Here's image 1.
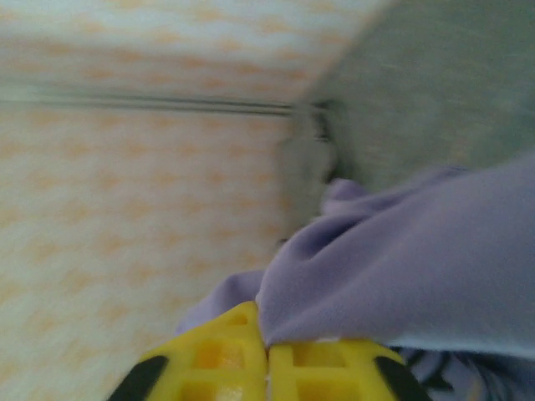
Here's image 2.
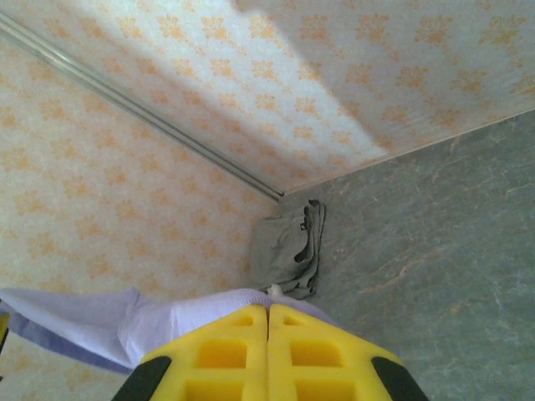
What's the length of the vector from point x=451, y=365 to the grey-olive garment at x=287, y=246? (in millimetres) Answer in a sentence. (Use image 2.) The distance separating point x=451, y=365 and the grey-olive garment at x=287, y=246 is roughly 448 mm.
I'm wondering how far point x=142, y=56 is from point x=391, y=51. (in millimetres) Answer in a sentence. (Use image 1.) The segment joining point x=391, y=51 and point x=142, y=56 has a length of 466 mm.
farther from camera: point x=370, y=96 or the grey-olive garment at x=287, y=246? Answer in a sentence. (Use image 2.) Ranking point x=370, y=96 and the grey-olive garment at x=287, y=246 by depth, the farther comes out as the grey-olive garment at x=287, y=246.
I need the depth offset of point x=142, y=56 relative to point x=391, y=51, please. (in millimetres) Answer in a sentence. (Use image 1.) The extra depth of point x=142, y=56 over point x=391, y=51 is 105 mm.
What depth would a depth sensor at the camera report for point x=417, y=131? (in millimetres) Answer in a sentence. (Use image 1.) The scene depth at point x=417, y=131 is 495 mm.
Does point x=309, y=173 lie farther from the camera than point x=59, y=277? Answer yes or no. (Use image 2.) Yes
